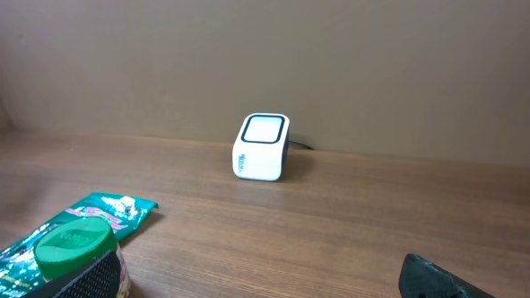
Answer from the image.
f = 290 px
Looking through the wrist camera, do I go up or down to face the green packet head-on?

Down

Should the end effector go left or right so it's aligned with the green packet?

Left

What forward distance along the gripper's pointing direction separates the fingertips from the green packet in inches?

About 6.5 in

